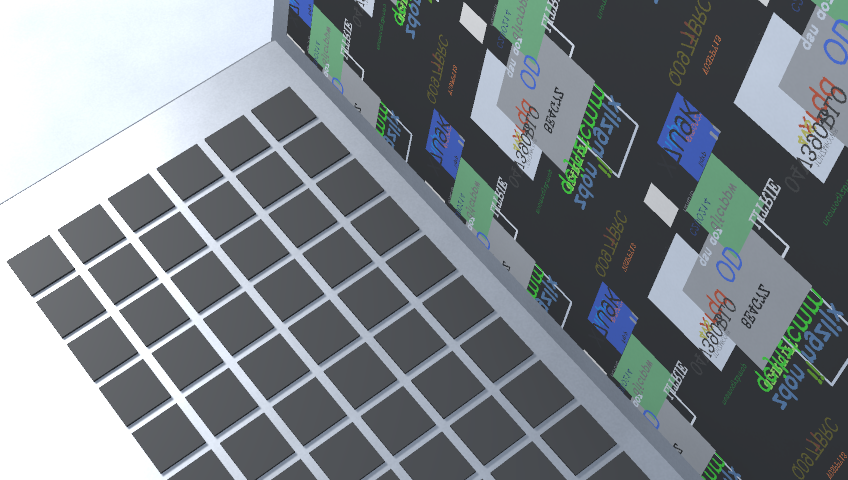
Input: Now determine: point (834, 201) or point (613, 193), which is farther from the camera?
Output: Point (613, 193).
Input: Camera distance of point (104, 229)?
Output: 472mm.
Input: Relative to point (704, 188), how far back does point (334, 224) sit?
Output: 112mm.
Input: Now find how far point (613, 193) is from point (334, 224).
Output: 114mm.
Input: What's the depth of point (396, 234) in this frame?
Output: 468mm.
